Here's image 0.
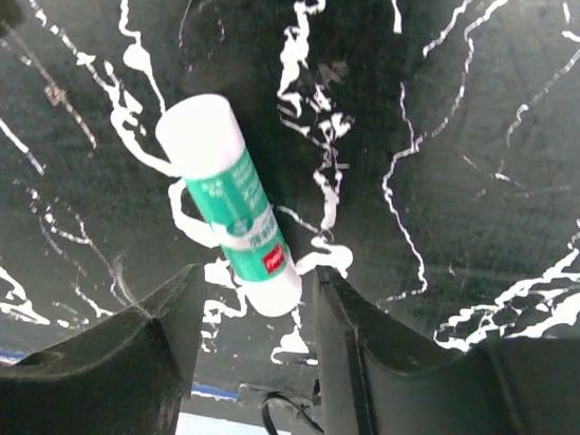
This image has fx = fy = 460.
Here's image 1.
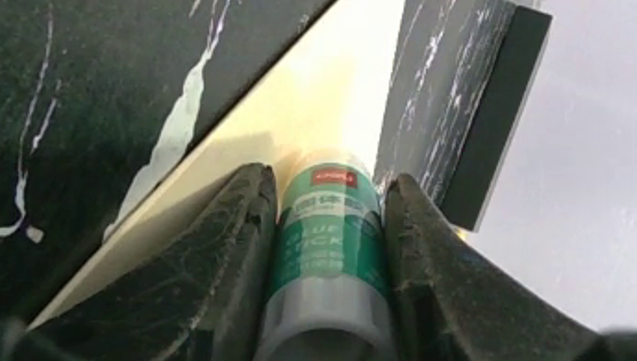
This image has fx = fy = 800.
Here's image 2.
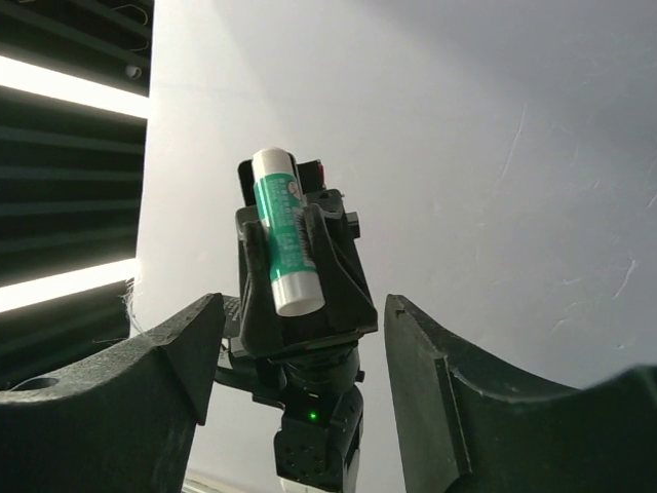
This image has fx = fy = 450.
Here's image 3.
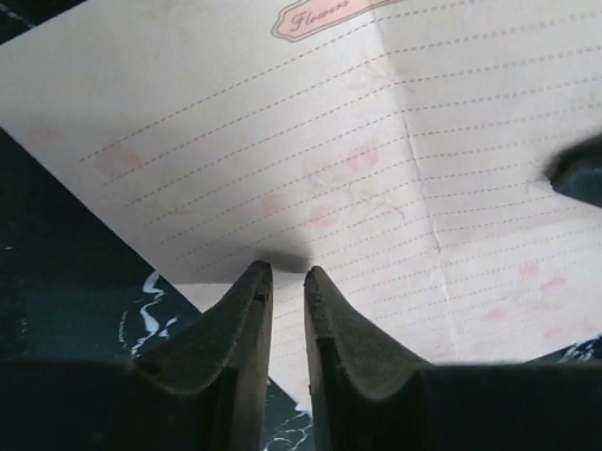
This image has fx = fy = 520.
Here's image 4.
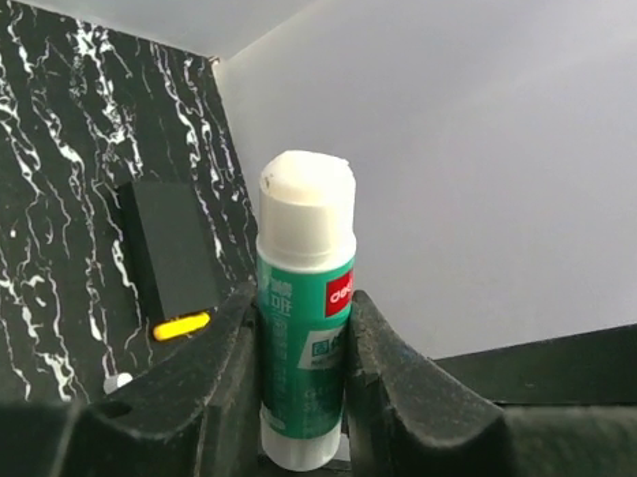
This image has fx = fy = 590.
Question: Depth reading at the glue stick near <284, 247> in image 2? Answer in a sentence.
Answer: That's 17.8 cm.

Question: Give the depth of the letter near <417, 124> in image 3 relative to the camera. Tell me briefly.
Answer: Maybe 12.2 cm.

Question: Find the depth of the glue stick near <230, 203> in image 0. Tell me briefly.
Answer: 12.5 cm from the camera.

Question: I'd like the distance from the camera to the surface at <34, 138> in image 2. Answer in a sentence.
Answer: The depth is 188.8 cm.

